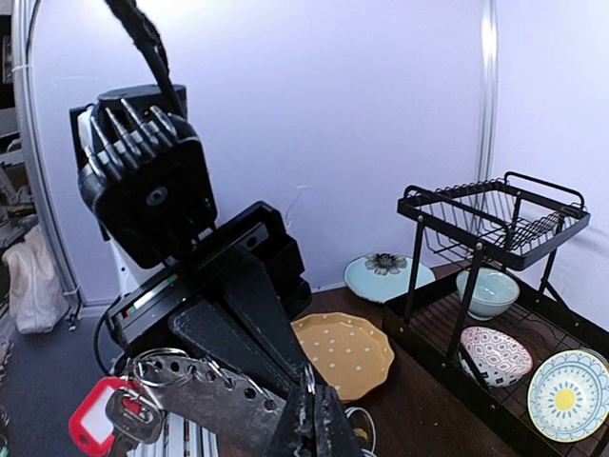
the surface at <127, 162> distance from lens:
0.067 meters
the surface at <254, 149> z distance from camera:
0.602 meters
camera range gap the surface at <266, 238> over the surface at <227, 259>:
0.024 meters
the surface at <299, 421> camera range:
0.070 meters
